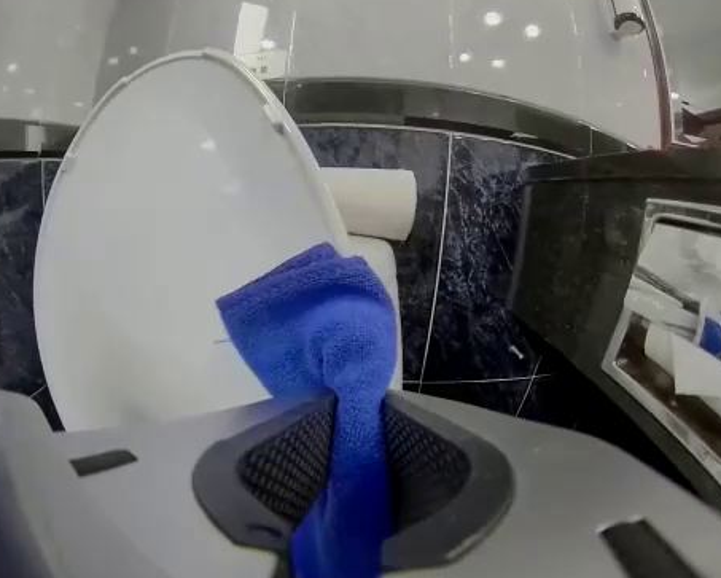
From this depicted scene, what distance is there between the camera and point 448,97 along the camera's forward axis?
0.25 metres

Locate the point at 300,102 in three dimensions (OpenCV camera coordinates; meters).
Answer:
(-0.082, -0.246, 0.260)

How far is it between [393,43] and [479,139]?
0.18 meters

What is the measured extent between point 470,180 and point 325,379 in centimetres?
31.2

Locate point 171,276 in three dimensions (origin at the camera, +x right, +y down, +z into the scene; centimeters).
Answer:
(-13.4, -0.6, 14.4)

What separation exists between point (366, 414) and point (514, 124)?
1.266 feet

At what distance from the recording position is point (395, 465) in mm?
93

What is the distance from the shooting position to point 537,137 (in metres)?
0.26

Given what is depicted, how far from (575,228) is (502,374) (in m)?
0.30

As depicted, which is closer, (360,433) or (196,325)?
(360,433)

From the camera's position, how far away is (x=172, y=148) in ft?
0.40

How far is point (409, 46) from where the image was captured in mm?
226

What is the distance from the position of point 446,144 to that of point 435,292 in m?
0.21

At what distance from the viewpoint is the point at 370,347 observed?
0.10 metres

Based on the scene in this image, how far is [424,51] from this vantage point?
0.747 feet

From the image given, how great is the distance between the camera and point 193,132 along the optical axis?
0.391ft

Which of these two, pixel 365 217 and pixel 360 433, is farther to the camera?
pixel 365 217

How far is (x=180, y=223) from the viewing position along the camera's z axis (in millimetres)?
135

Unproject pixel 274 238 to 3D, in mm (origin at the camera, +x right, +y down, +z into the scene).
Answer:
(-48, -28, 128)

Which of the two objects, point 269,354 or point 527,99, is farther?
point 527,99

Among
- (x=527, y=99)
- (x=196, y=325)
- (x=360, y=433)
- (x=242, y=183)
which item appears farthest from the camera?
(x=527, y=99)

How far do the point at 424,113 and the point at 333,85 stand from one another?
0.416 feet

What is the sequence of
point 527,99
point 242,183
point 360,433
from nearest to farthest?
point 360,433 < point 242,183 < point 527,99
